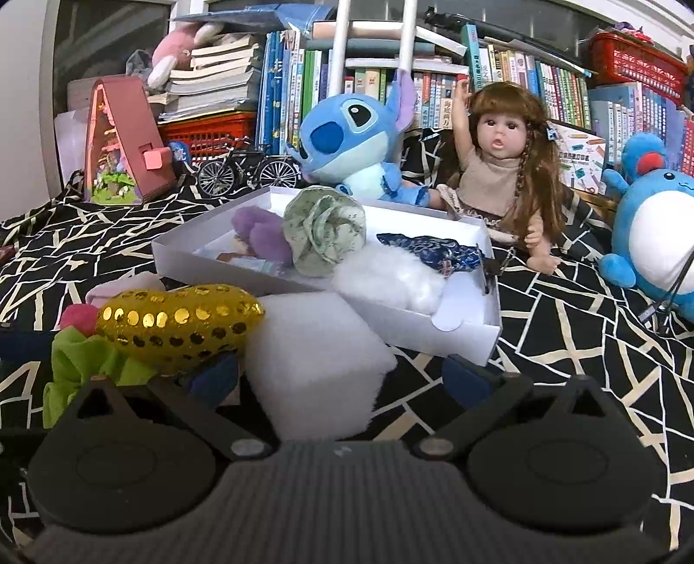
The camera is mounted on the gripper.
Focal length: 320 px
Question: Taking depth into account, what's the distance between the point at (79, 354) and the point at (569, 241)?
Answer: 521 mm

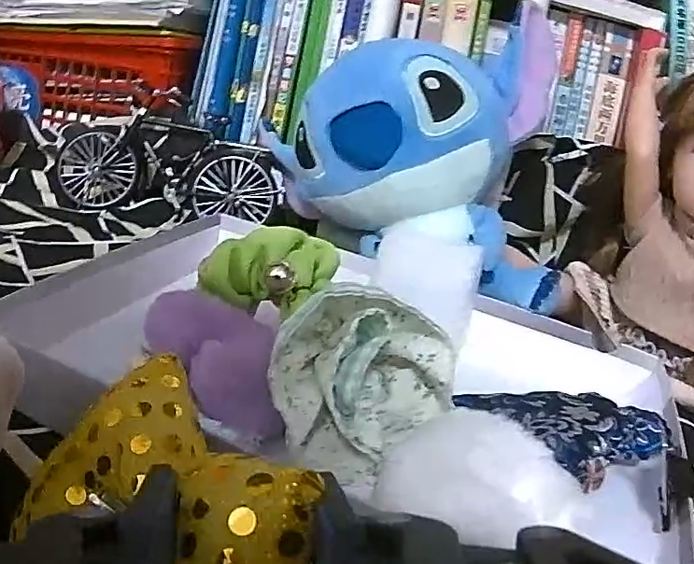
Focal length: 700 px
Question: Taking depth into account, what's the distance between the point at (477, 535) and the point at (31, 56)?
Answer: 551 mm

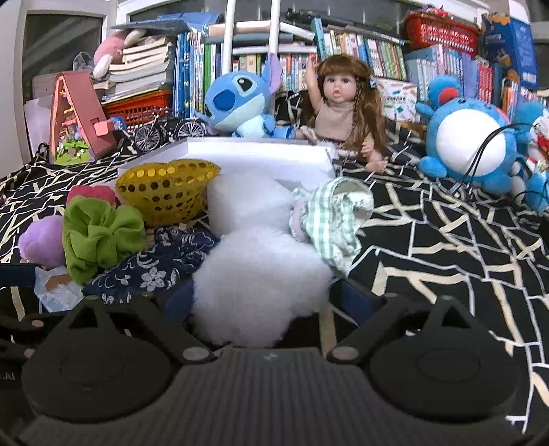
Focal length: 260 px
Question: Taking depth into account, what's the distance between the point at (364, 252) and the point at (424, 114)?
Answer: 413 mm

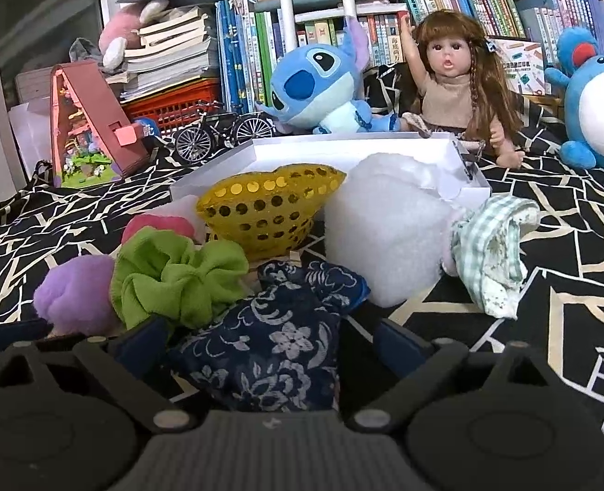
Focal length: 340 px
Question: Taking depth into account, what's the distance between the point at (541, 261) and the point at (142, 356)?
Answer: 253 mm

